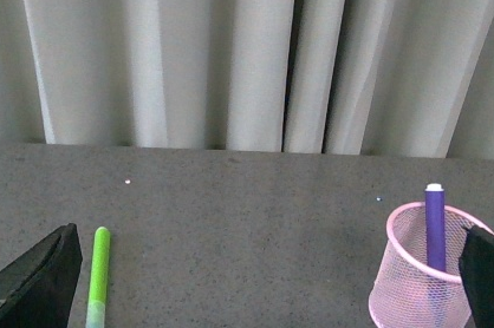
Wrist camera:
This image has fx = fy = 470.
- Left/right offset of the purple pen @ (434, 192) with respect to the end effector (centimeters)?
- Right by 16.9 cm.
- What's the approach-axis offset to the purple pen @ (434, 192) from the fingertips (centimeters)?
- 24.5 cm.
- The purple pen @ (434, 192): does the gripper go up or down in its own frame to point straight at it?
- Down.
